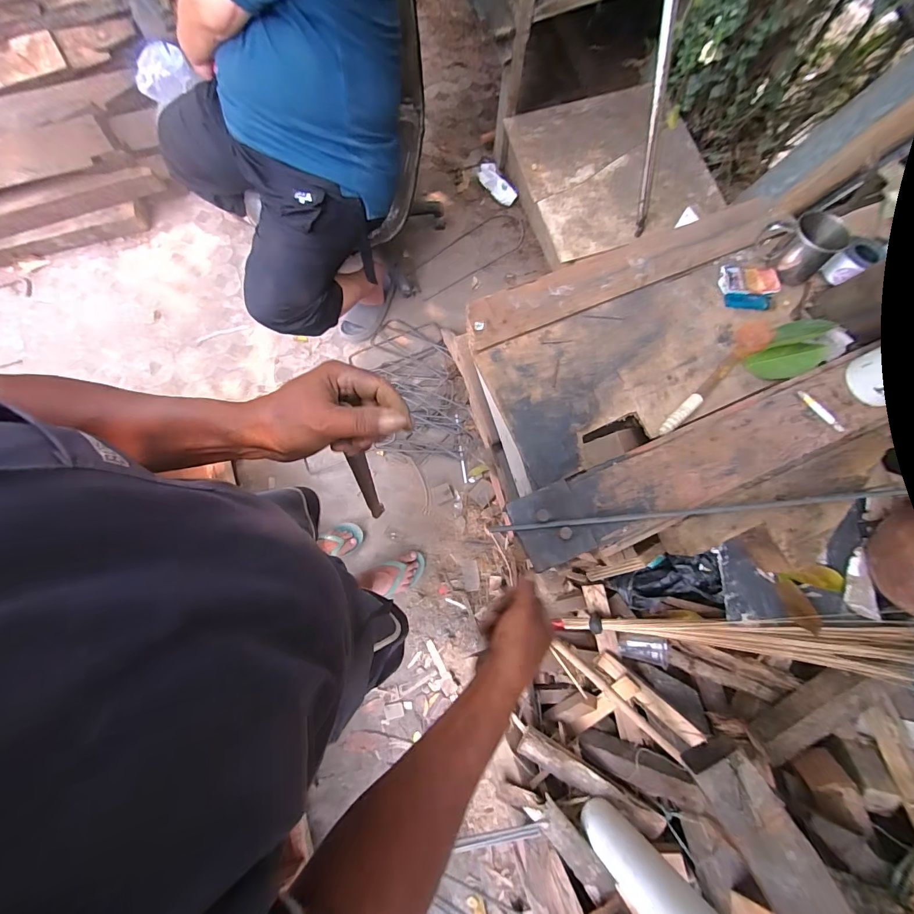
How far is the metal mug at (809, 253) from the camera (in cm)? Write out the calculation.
Edges: (777, 275), (840, 218)
Actual span ≈ 14.0 cm
Span in the image = √((840 - 777)² + (275 - 218)²) = 85 px
Focal length ≈ 410 px
Distance = focal length × actual span / span in the image = 410 × 14.0 / 85 = 67.5 cm
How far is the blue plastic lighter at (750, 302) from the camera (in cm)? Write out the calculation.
Edges: (723, 299), (771, 303)
Actual span ≈ 8.0 cm
Span in the image = √((771 - 723)² + (303 - 299)²) = 48 px
Distance = focal length × actual span / span in the image = 410 × 8.0 / 48 = 68.3 cm
